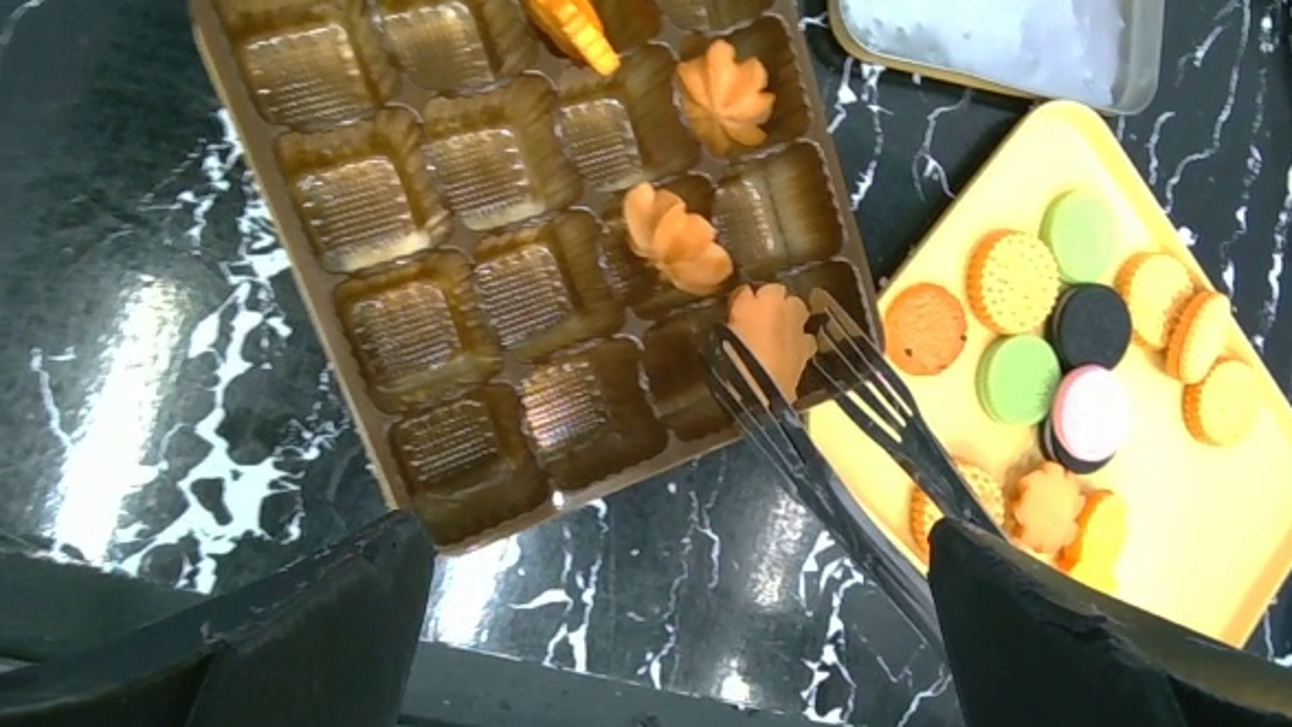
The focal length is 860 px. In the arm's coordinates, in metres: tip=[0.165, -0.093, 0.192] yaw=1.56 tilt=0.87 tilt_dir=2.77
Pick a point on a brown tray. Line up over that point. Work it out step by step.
Brown tray: pixel (444, 168)
Where the gripper would land: (507, 450)
Gap right in the picture ≈ -0.021 m
Gap up in the picture ≈ 0.099 m
Picture right, in the arm's axes = (cos(yaw), sin(yaw)) = (cos(1.56), sin(1.56)) = (0.011, 1.000)
Picture up, in the arm's axes = (-sin(yaw), cos(yaw)) = (-1.000, 0.011)
Move = gap right * picture right + gap up * picture up = -0.021 * (0.011, 1.000) + 0.099 * (-1.000, 0.011) = (-0.099, -0.020) m
Target = tip + move = (0.165, -0.093) + (-0.099, -0.020) = (0.066, -0.113) m
Distance to move = sqrt((-0.099)^2 + (-0.020)^2) = 0.101 m
Lined up already (within 0.02 m)? 0.101 >= 0.02, so no
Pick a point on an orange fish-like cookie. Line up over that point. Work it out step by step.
Orange fish-like cookie: pixel (557, 3)
Where the gripper would land: (507, 450)
Gap right in the picture ≈ 0.006 m
Gap up in the picture ≈ 0.138 m
Picture right, in the arm's axes = (cos(yaw), sin(yaw)) = (cos(1.56), sin(1.56)) = (0.011, 1.000)
Picture up, in the arm's axes = (-sin(yaw), cos(yaw)) = (-1.000, 0.011)
Move = gap right * picture right + gap up * picture up = 0.006 * (0.011, 1.000) + 0.138 * (-1.000, 0.011) = (-0.138, 0.008) m
Target = tip + move = (0.165, -0.093) + (-0.138, 0.008) = (0.027, -0.085) m
Distance to move = sqrt((-0.138)^2 + 0.008^2) = 0.138 m
Lined up already (within 0.02 m)? 0.138 >= 0.02, so no
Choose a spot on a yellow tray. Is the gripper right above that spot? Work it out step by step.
Yellow tray: pixel (1222, 519)
Where the gripper would land: (507, 450)
Gap right in the picture ≈ 0.398 m
Gap up in the picture ≈ -0.050 m
Picture right, in the arm's axes = (cos(yaw), sin(yaw)) = (cos(1.56), sin(1.56)) = (0.011, 1.000)
Picture up, in the arm's axes = (-sin(yaw), cos(yaw)) = (-1.000, 0.011)
Move = gap right * picture right + gap up * picture up = 0.398 * (0.011, 1.000) + (-0.050) * (-1.000, 0.011) = (0.054, 0.397) m
Target = tip + move = (0.165, -0.093) + (0.054, 0.397) = (0.219, 0.304) m
Distance to move = sqrt(0.054^2 + 0.397^2) = 0.401 m
Lined up (within 0.02 m)? 0.401 >= 0.02, so no
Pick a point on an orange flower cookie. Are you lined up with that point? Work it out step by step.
Orange flower cookie: pixel (728, 102)
Where the gripper would land: (507, 450)
Gap right in the picture ≈ 0.070 m
Gap up in the picture ≈ 0.123 m
Picture right, in the arm's axes = (cos(yaw), sin(yaw)) = (cos(1.56), sin(1.56)) = (0.011, 1.000)
Picture up, in the arm's axes = (-sin(yaw), cos(yaw)) = (-1.000, 0.011)
Move = gap right * picture right + gap up * picture up = 0.070 * (0.011, 1.000) + 0.123 * (-1.000, 0.011) = (-0.122, 0.071) m
Target = tip + move = (0.165, -0.093) + (-0.122, 0.071) = (0.043, -0.022) m
Distance to move = sqrt((-0.122)^2 + 0.071^2) = 0.141 m
Lined up (within 0.02 m)? 0.141 >= 0.02, so no
